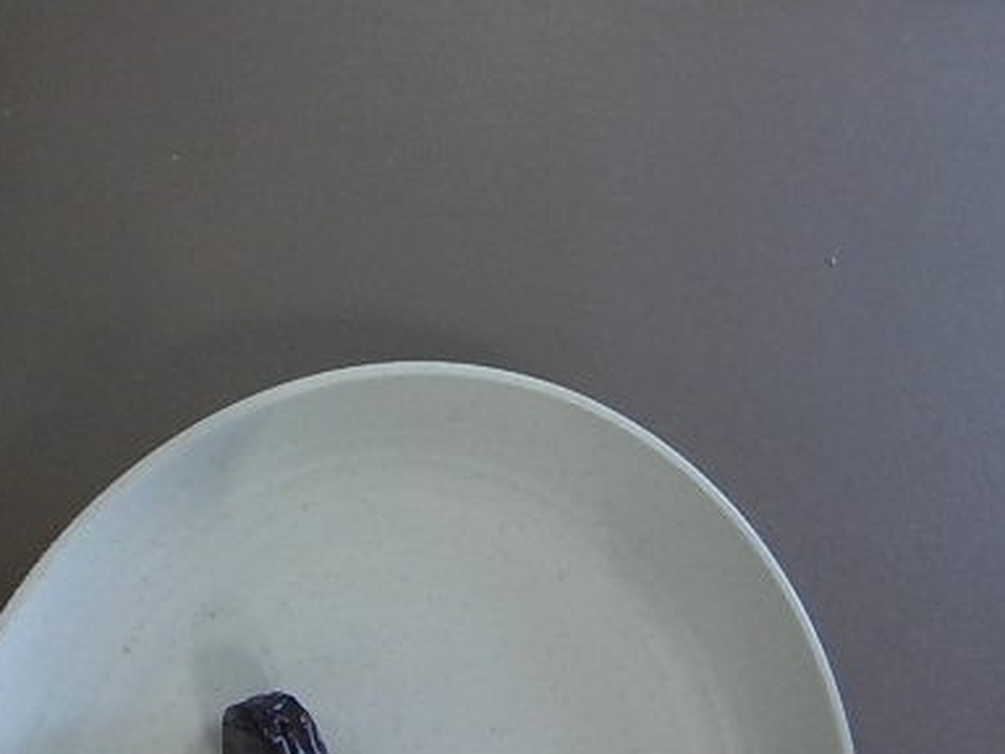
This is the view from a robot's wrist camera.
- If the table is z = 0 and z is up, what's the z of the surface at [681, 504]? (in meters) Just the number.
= 0.020
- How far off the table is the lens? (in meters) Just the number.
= 0.272
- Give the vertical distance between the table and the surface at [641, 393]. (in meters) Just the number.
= 0.000
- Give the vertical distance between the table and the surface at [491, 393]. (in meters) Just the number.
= 0.022
